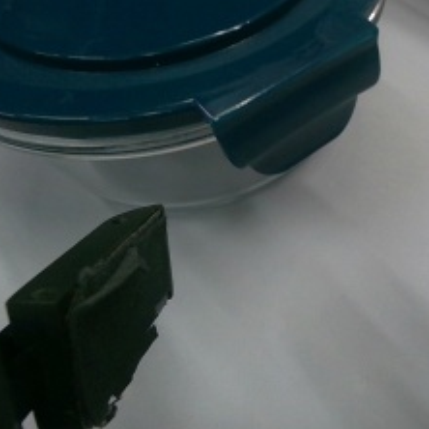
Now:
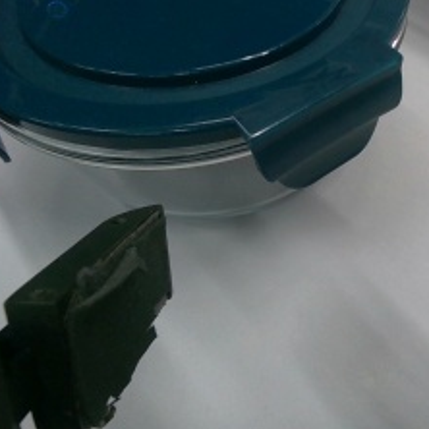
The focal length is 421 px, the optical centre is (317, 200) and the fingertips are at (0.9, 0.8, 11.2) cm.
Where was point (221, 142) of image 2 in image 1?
[185, 129]
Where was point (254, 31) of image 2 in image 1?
[221, 6]
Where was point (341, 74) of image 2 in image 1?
[312, 49]
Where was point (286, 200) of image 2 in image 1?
[269, 187]
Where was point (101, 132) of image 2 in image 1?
[63, 121]
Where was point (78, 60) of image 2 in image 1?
[34, 46]
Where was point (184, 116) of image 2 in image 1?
[149, 100]
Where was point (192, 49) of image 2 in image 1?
[155, 31]
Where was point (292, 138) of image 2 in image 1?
[261, 122]
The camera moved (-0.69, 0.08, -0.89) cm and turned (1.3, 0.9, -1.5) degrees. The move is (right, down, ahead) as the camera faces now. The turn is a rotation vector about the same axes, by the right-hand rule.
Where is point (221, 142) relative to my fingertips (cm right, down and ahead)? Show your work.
Match in image 1: (185, 129)
Lens distortion: small
Corrected for the turn = (185, 129) rotated by (-1.3, -0.9, 1.5) degrees = (180, 135)
Shift in x = 180 − 221 = -41 px
Pixels from centre = 180 − 317 = -137 px
Depth = (focal length × move right − pixels from centre × move ahead) / shift = (421 × (-0.69) − (-137) × (-0.89)) / (-41) = (-290.49 − 121.93) / (-41) = -412.42 / (-41) = 10.1 cm
Right of the camera = (x − centre x) × depth / focal length = (221 − 317) × 10.1 / 421 = -2.3 cm
Down from the camera = (y − centre y) × depth / focal length = (142 − 200) × 10.1 / 421 = -1.4 cm
From the fingertips = (right, down, depth) − fingertips = (-2.3, -1.4, 10.1) − (0.9, 0.8, 11.2) = (-3.2, -2.2, -1.1) cm
Is that point where the fingertips would close? no
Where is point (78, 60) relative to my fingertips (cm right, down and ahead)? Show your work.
Match in image 1: (34, 46)
Lens distortion: small
Corrected for the turn = (34, 46) rotated by (-1.3, -0.9, 1.5) degrees = (31, 48)
Shift in x = 31 − 78 = -47 px
Pixels from centre = 31 − 317 = -286 px
Depth = (focal length × move right − pixels from centre × move ahead) / shift = (421 × (-0.69) − (-286) × (-0.89)) / (-47) = (-290.49 − 254.54) / (-47) = -545.03 / (-47) = 11.6 cm
Right of the camera = (x − centre x) × depth / focal length = (78 − 317) × 11.6 / 421 = -6.6 cm
Down from the camera = (y − centre y) × depth / focal length = (60 − 200) × 11.6 / 421 = -3.9 cm
From the fingertips = (right, down, depth) − fingertips = (-6.6, -3.9, 11.6) − (0.9, 0.8, 11.2) = (-7.5, -4.7, 0.4) cm
Is that point where the fingertips would close? no
